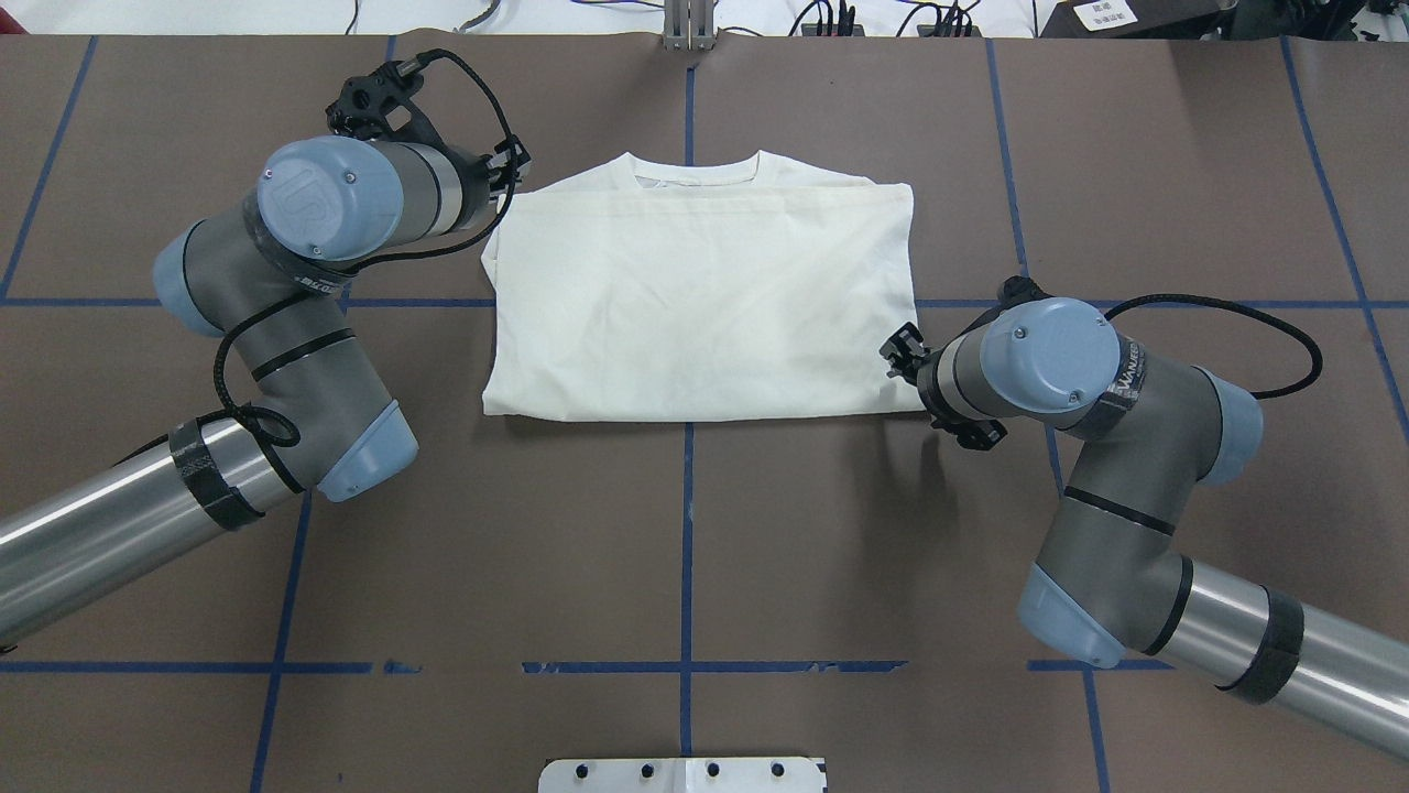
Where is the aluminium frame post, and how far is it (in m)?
(688, 24), 0.993 m
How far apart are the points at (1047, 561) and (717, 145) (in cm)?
65.5
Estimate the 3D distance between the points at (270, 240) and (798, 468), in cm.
53.4
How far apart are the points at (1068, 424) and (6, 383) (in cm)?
107.9
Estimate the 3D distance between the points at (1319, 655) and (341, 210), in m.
0.678
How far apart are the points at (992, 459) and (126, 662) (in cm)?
90.5
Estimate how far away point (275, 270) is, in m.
0.524
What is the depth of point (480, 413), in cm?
85.0
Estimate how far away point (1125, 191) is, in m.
0.965
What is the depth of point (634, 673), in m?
0.759
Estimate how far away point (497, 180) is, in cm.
68.7
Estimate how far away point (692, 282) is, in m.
0.899
